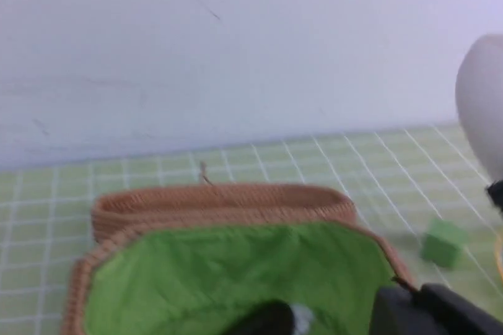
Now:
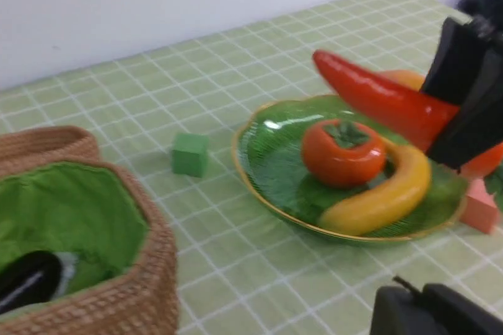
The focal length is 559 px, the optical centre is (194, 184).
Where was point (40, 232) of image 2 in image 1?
[289, 282]
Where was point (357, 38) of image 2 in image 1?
out of view
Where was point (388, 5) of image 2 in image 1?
out of view
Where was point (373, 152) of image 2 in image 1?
out of view
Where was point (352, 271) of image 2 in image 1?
out of view
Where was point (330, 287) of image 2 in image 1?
out of view
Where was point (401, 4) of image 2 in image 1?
out of view
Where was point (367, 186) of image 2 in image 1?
out of view
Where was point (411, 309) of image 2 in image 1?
on the gripper
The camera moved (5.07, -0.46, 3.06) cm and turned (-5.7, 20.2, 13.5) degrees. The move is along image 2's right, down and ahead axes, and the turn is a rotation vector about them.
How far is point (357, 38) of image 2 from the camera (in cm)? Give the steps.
In image 1: out of view, so can't triangulate
Estimated depth: about 94.9 cm
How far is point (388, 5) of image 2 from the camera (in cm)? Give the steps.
In image 1: out of view, so can't triangulate
Estimated depth: about 106.1 cm
